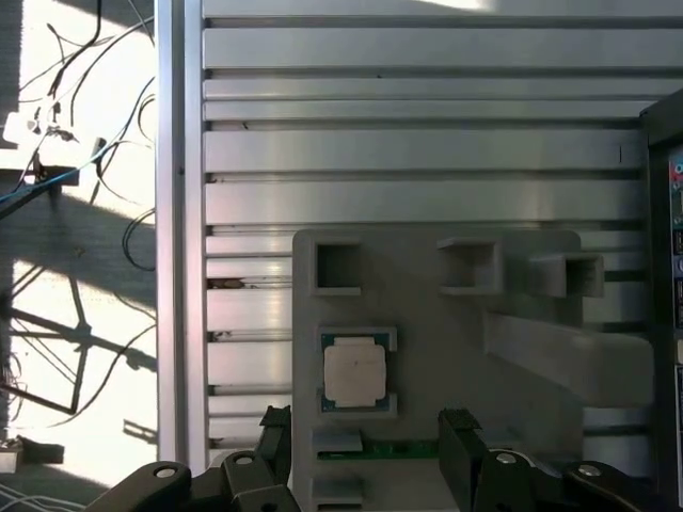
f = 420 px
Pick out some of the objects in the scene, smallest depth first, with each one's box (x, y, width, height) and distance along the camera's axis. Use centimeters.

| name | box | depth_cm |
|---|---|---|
| black electronic device | [640, 91, 43, 415] | 29.3 |
| green RAM module | [318, 439, 121, 22] | 29.4 |

